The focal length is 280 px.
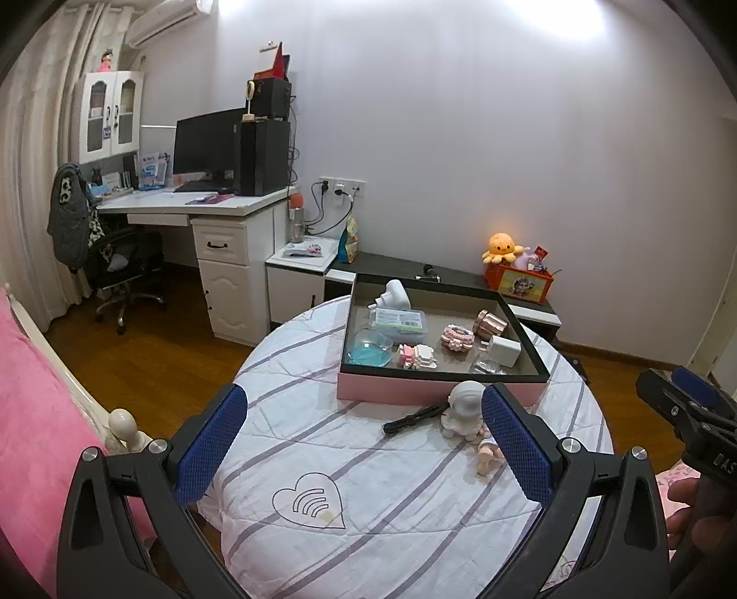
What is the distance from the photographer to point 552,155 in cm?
107.9

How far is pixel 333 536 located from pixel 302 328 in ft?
1.023

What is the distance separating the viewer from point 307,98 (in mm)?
1187

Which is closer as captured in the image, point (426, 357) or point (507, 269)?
point (426, 357)

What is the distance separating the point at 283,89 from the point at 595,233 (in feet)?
6.075

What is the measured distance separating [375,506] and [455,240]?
1.408 metres

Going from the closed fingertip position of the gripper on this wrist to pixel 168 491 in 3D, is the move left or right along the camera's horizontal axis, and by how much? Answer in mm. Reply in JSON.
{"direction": "left", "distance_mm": 46}

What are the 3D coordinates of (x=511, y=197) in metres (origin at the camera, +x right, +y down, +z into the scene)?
(0.773, -0.548, 1.254)

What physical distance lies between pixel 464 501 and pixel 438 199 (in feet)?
4.499

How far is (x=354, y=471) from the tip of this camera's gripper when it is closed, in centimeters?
17.8

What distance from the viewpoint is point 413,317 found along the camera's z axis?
0.434m

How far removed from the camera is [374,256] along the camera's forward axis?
1.508m

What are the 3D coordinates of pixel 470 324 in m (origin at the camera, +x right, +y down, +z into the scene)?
(0.198, 0.039, 0.493)

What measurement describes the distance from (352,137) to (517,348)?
1304mm

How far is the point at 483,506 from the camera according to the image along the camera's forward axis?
0.214m

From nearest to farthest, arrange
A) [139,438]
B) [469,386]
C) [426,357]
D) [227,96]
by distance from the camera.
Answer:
[469,386] < [426,357] < [139,438] < [227,96]

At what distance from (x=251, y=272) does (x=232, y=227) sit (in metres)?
0.222

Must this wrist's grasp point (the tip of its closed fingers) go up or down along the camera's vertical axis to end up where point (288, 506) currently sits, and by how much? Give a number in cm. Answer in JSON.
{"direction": "down", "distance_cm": 15.2}

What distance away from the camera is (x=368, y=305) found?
1.679 ft

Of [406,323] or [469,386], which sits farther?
[406,323]

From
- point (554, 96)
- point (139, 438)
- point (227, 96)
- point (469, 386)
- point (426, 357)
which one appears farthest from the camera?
point (227, 96)

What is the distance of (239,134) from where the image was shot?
101.7cm

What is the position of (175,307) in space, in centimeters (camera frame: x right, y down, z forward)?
(-122.3, 2.5, 157.3)

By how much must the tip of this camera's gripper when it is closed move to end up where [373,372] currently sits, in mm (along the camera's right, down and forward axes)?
(13, 41, 178)

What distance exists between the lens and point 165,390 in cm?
104.2

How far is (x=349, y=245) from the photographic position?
1382mm
